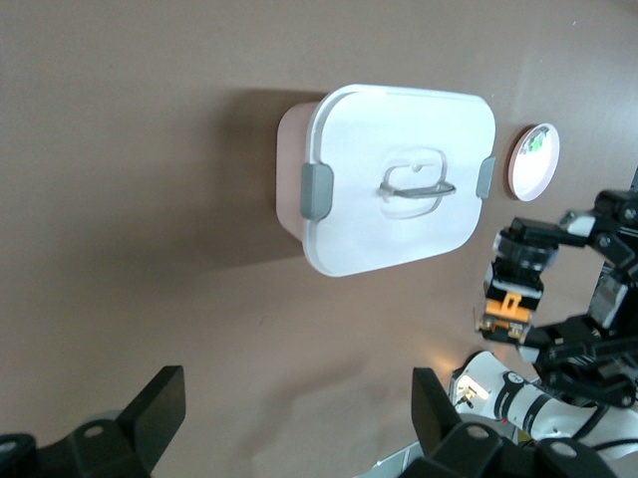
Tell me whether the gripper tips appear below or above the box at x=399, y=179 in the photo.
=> below
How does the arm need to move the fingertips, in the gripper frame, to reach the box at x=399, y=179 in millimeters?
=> 111 right, 115 up, 356 forward
